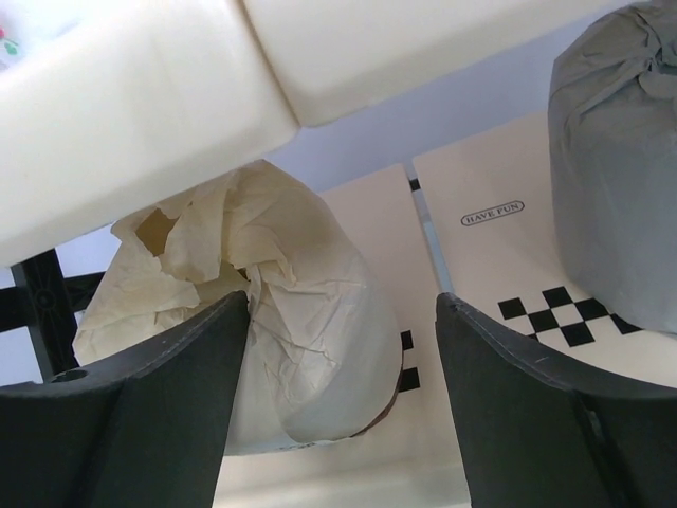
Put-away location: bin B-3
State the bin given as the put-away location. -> The put-away location is bin B-3.
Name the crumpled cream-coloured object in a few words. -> A crumpled paper-like bag
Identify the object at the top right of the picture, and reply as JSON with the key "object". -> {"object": "grey crumpled bag"}
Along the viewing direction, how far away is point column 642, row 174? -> 13.7 cm
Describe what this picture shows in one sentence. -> Two dark gripper fingers reach toward a shelf holding crumpled paper-like bags, one cream and one grey, on pale panels with black checkered patterns.
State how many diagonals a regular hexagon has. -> A regular hexagon has nine diagonals.
